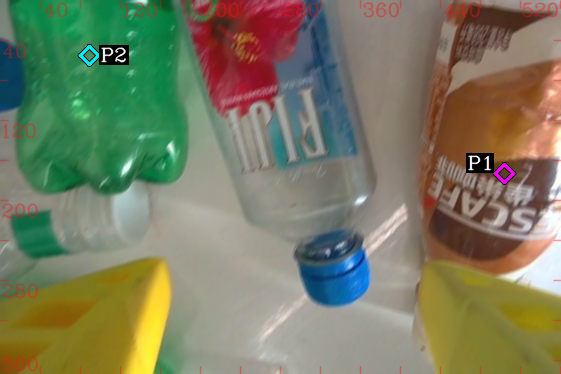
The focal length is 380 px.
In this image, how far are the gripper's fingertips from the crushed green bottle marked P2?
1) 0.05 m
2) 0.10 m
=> 2)
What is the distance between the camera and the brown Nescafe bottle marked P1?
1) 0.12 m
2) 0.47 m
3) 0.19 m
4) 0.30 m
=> 1)
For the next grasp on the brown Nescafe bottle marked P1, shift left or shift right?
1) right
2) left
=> 1)
